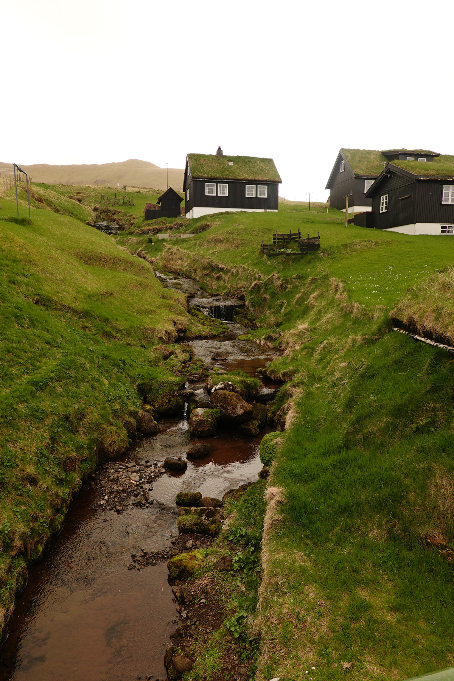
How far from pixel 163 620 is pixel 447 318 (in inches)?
423

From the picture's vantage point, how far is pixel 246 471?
14.2m

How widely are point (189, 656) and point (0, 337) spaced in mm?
12863

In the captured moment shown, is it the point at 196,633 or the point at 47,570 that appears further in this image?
the point at 47,570

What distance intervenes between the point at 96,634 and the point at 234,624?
10.1 ft

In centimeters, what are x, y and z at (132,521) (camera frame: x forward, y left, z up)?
(1158, 286, -551)

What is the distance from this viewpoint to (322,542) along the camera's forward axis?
8750 mm

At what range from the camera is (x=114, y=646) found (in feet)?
26.5

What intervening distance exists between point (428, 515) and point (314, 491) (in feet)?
9.27

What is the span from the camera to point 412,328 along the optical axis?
520 inches

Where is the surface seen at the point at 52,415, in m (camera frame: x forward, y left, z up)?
(13.37, 6.14, -2.64)

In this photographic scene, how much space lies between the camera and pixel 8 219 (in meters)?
29.2

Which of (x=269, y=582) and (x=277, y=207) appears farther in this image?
(x=277, y=207)

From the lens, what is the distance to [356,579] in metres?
7.69

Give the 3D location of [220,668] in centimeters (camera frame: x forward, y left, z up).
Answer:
(730, 13, -630)

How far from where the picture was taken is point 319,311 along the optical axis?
26625mm

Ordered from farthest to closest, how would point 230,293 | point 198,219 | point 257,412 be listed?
point 198,219 > point 230,293 > point 257,412

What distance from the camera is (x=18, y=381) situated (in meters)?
13.6

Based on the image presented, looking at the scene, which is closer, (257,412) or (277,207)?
(257,412)

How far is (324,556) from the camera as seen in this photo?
8.36 m

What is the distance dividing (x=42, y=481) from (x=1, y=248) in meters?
16.7

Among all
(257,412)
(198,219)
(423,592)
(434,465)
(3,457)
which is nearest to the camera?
(423,592)

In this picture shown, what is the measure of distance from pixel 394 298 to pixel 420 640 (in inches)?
651
